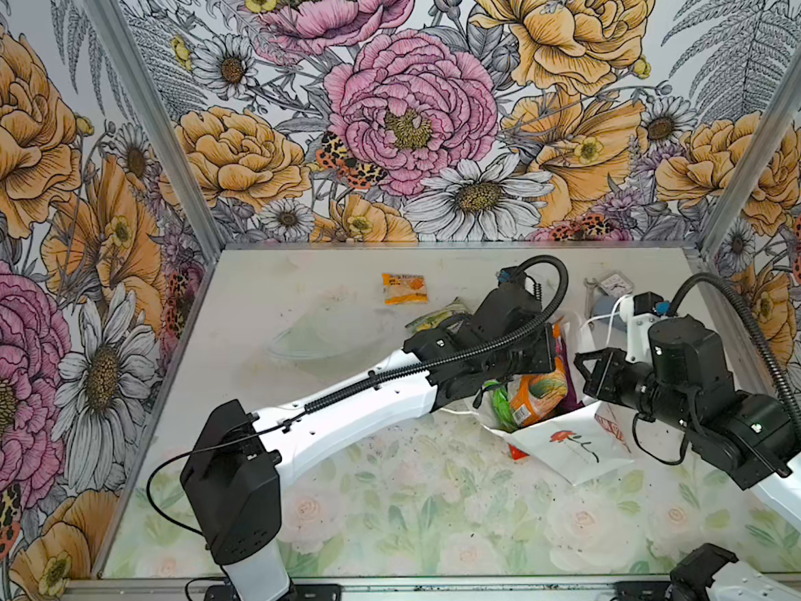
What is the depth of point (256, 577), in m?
0.58
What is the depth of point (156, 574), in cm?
77.9
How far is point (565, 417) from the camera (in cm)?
67.3
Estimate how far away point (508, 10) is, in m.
0.87
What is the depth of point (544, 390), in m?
0.72
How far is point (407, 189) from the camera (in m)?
1.15
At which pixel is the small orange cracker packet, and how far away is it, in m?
(398, 287), 1.122 m
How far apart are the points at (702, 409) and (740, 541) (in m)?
0.45
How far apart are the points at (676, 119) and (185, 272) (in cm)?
107.4
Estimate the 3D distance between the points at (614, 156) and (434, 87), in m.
0.41
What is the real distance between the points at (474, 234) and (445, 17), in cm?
50.6
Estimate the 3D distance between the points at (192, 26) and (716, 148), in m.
1.03
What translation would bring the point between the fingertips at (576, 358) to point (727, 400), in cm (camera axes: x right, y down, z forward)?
10.7, 1.9, -19.6
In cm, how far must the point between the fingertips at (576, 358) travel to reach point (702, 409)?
22.6
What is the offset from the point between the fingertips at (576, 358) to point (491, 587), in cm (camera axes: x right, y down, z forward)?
-11.7, 35.5, 5.0
